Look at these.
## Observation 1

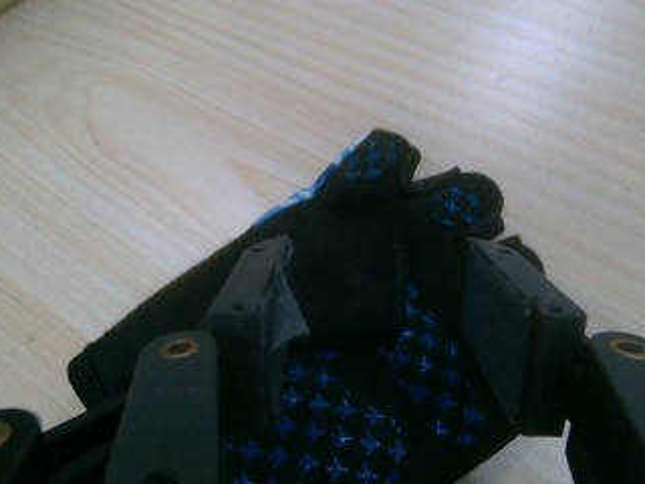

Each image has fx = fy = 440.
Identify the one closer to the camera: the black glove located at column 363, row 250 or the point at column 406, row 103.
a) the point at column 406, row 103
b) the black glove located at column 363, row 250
b)
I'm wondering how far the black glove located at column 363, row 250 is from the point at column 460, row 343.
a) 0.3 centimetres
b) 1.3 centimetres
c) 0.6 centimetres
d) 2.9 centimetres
d)
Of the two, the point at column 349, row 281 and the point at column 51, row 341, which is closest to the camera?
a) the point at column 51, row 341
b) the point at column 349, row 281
b)
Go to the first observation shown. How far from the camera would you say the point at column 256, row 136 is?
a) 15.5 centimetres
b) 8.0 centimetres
a)
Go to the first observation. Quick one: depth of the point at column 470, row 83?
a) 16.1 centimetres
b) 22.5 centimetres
a)
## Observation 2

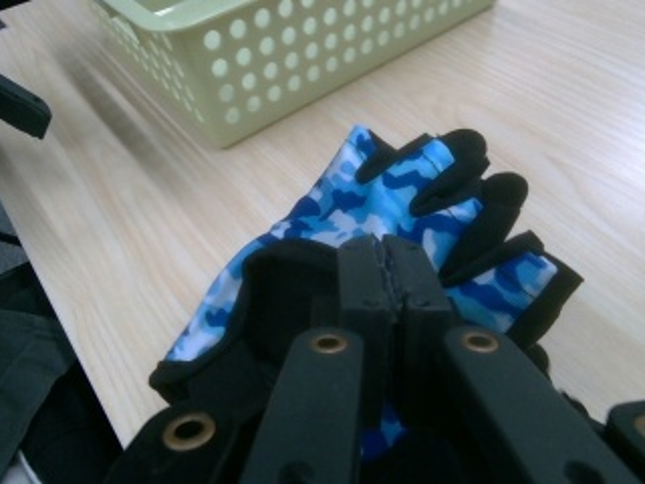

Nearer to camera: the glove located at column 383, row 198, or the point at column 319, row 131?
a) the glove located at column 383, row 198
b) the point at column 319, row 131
a)
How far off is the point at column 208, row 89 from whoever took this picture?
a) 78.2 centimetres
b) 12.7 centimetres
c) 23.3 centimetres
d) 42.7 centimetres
c)
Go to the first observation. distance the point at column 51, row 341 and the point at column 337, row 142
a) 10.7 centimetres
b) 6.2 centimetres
a)
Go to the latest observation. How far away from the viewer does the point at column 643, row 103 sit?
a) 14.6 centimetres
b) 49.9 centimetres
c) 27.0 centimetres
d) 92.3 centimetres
c)
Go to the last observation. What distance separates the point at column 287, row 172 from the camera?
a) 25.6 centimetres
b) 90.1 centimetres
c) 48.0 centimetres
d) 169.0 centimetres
a)
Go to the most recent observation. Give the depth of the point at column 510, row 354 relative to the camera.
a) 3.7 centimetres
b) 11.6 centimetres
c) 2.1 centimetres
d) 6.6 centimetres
d)
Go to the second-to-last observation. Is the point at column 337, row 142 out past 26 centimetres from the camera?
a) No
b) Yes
a)
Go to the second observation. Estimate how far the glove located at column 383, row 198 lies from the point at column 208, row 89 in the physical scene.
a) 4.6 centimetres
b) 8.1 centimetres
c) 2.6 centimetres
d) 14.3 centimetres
d)
